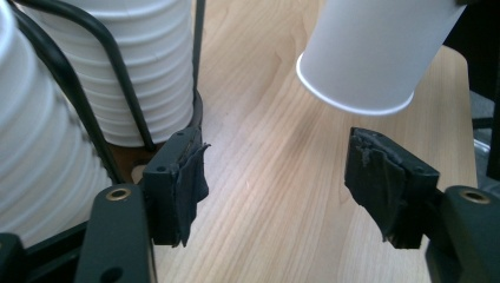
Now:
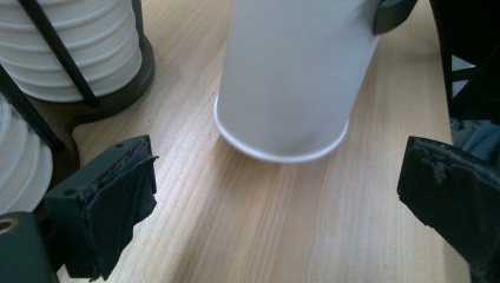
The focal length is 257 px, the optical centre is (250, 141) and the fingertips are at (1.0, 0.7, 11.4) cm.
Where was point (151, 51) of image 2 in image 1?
[201, 102]
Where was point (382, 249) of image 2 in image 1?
out of view
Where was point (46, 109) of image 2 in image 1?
[115, 151]
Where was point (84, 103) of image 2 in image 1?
[144, 148]
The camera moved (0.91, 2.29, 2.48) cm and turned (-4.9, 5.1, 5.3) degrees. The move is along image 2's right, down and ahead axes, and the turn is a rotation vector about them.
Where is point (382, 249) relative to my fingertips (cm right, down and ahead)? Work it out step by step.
In image 1: out of view, so can't triangulate
Depth by eye ≈ 17.5 cm
Right of the camera = (x − centre x) × depth / focal length = (382 − 250) × 17.5 / 257 = 9.0 cm
Down from the camera = (y − centre y) × depth / focal length = (249 − 141) × 17.5 / 257 = 7.4 cm
From the fingertips = (right, down, depth) − fingertips = (9.0, 7.4, 17.5) − (1.0, 0.7, 11.4) = (8.0, 6.7, 6.1) cm
Would the fingertips close on that exact spot? no
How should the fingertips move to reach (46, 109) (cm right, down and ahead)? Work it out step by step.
In image 1: (115, 151)
Lens distortion: small
Without the rotation = (115, 151) rotated by (4.9, -5.1, -5.3) degrees = (85, 143)
Parallax in x = 85 − 46 = 39 px
Pixels from centre = 85 − 250 = -165 px
Depth = (focal length × move right − pixels from centre × move ahead) / parallax = (257 × 0.91 − (-165) × 2.48) / 39 = (233.87 − (-409.2)) / 39 = 643.07 / 39 = 16.5 cm
Right of the camera = (x − centre x) × depth / focal length = (46 − 250) × 16.5 / 257 = -13.1 cm
Down from the camera = (y − centre y) × depth / focal length = (109 − 141) × 16.5 / 257 = -2.1 cm
From the fingertips = (right, down, depth) − fingertips = (-13.1, -2.1, 16.5) − (1.0, 0.7, 11.4) = (-14.1, -2.8, 5.1) cm
Would the fingertips close on that exact spot? no
